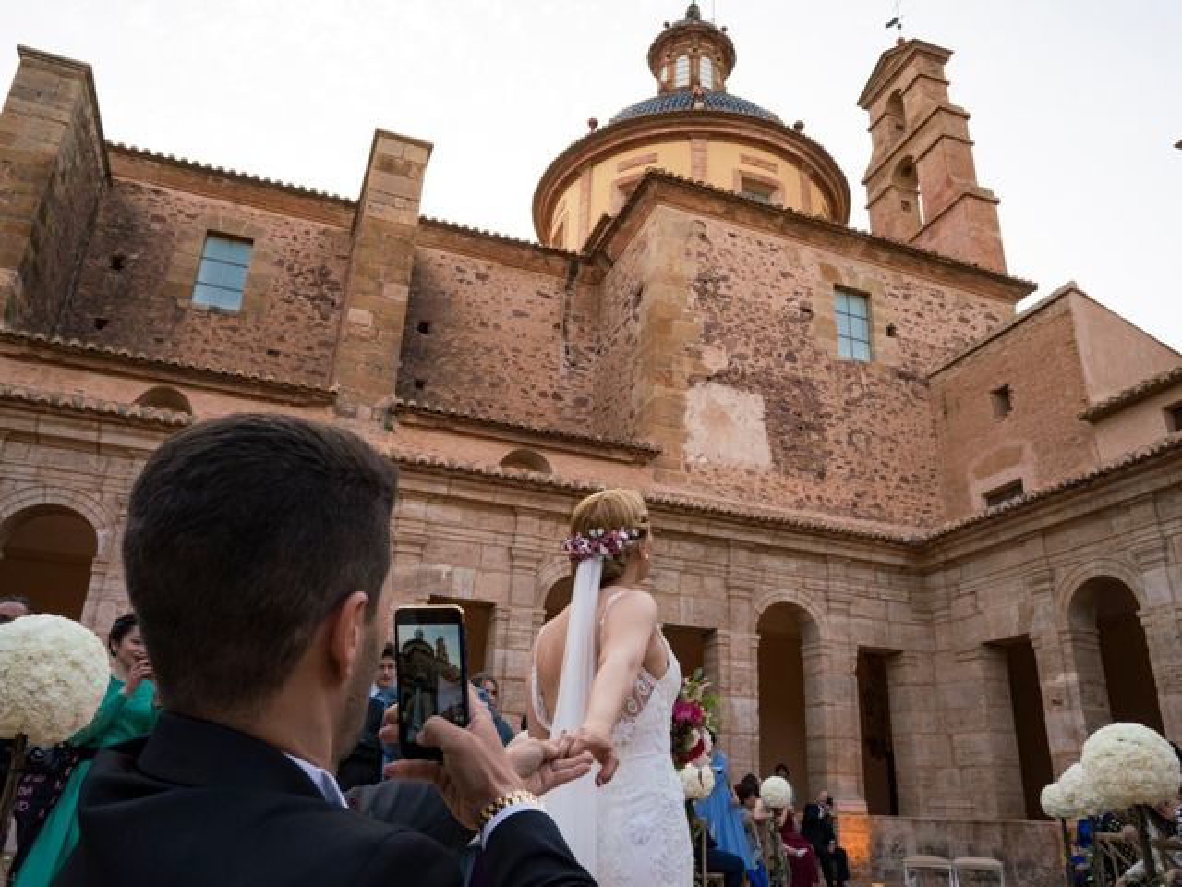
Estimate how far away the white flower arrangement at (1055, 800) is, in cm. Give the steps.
Edge pixels: (1046, 784), (1066, 819)
Physical size ≈ 26.7 cm
Apparent size = sqrt((1066 - 1046)^2 + (819 - 784)^2) = 40 px
Focal length ≈ 820 px
Depth = focal length * physical size / apparent size = 820 * 26.7 / 40 = 547.4 cm
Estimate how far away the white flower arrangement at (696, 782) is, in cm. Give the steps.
Edge pixels: (692, 763), (692, 800)
Physical size ≈ 23.8 cm
Apparent size = 800 - 763 = 37 px
Depth = focal length * physical size / apparent size = 820 * 23.8 / 37 = 527.5 cm
